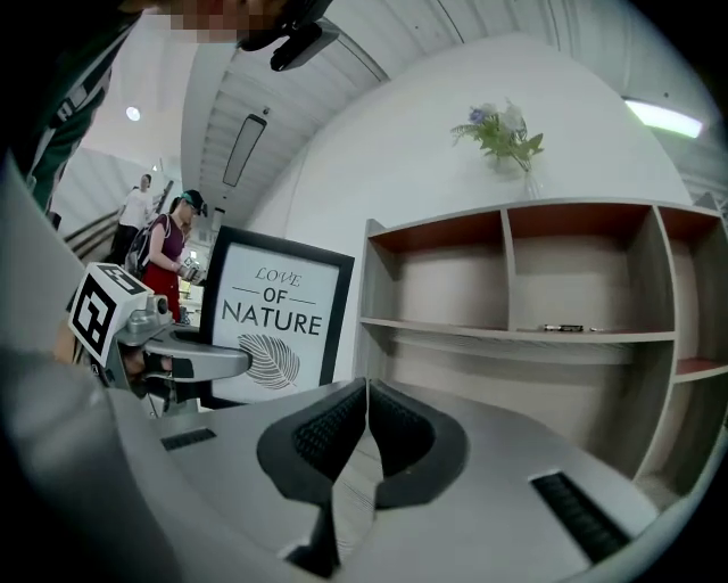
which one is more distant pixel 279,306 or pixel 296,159 Pixel 296,159
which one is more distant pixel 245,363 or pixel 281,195 Pixel 281,195
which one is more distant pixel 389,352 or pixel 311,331 Pixel 389,352
